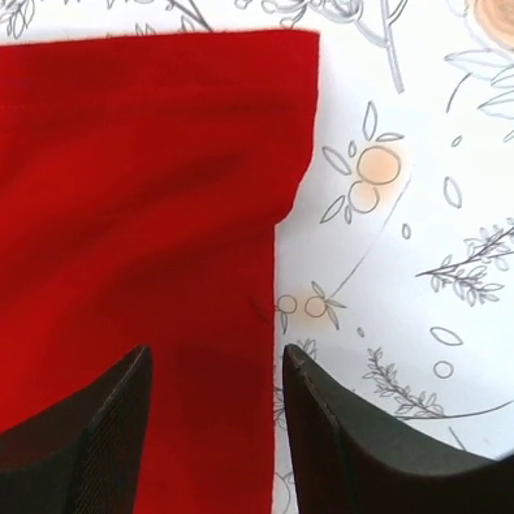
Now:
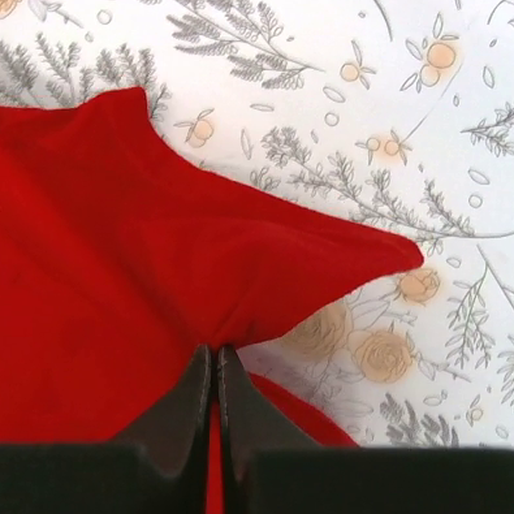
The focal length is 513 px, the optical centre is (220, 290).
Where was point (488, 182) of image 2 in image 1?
[461, 342]
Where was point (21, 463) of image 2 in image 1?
on the gripper
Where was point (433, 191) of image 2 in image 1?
[382, 362]
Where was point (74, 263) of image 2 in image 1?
out of view
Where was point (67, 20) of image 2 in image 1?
out of view
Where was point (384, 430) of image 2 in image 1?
out of view
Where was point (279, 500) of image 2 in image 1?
on the gripper
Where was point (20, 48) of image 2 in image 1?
out of view
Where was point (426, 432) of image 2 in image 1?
out of view
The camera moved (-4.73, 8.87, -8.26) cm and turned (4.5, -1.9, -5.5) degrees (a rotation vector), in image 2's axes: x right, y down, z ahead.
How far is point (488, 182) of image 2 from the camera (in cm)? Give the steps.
Same point in image 1: (461, 342)
Lens distortion: small
Without the rotation = (461, 342) rotated by (-4.5, 1.9, 5.5) degrees = (477, 409)
Parallax in y = 409 - 182 = 227 px
Pixels from centre = 409 - 290 = 119 px
Depth = (focal length × move down - pixels from centre × move ahead) / parallax = (513 × 8.87 - 119 × (-8.26)) / 227 = (4550.31 - (-982.94)) / 227 = 5533.25 / 227 = 24.4 cm
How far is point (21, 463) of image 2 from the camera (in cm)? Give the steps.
Same point in image 1: it moves with the camera, so can't triangulate
Depth by eye ≈ 3.3 cm
